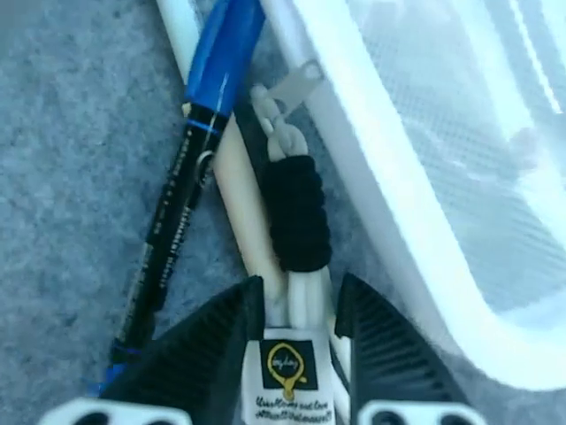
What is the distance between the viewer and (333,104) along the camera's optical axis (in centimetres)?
9.4

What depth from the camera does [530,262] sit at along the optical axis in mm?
129

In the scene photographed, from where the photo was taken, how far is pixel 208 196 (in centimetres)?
13.2

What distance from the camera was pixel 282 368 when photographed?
0.400 ft

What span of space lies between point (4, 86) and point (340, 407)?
0.503 feet

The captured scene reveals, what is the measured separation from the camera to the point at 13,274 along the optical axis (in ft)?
0.428

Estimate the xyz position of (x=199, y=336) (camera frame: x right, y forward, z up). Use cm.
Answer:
(-2.3, 9.7, -3.0)

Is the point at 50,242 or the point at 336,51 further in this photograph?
the point at 50,242

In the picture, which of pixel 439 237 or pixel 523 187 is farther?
pixel 523 187

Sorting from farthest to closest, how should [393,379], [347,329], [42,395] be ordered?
1. [42,395]
2. [347,329]
3. [393,379]

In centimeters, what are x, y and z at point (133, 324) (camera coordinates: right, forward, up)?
(-4.8, 12.1, -3.4)

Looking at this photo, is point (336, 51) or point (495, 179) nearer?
point (336, 51)

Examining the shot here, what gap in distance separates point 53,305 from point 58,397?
3.0 cm

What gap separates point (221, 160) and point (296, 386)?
0.239ft

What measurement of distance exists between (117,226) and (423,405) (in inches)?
4.12

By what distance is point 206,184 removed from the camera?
0.132m

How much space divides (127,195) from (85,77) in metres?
0.043

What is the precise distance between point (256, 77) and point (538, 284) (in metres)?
0.114

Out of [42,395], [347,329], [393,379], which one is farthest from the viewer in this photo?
[42,395]

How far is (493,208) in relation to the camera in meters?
0.130

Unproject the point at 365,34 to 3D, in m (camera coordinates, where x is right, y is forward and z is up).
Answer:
(0.024, 0.133, 0.059)

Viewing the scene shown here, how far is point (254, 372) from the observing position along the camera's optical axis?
0.123m

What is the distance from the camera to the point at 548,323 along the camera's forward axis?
12.6cm
